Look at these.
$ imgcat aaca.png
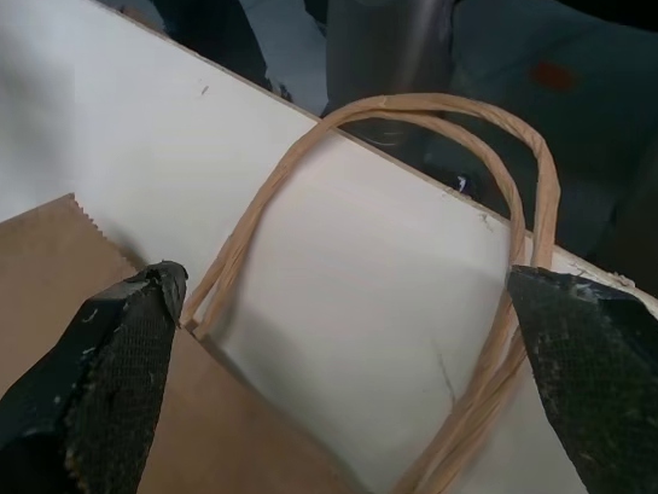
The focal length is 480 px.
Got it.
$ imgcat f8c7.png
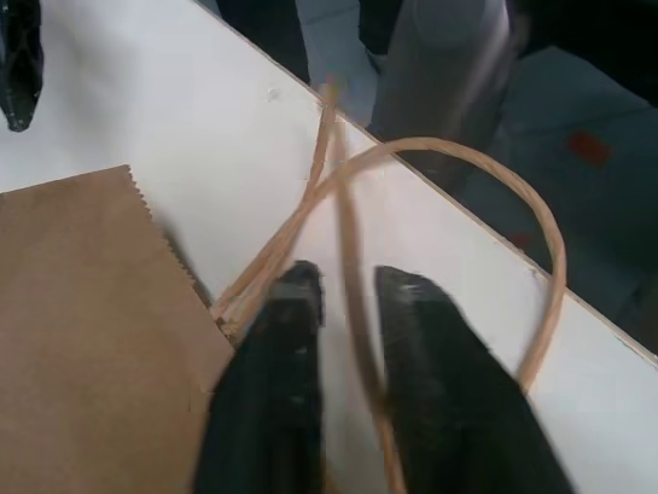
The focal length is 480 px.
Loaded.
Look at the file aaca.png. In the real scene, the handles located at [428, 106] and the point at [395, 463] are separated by 100 mm, point to point.
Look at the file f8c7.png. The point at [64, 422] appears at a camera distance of 104 mm.
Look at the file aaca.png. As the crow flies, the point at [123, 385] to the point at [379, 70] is 321 mm.
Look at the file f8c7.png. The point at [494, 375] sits 69 mm from the camera.
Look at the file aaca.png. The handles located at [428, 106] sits 136 mm from the camera.
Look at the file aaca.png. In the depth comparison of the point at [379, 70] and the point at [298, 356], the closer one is the point at [298, 356].
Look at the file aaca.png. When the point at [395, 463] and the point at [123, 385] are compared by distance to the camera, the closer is the point at [123, 385].
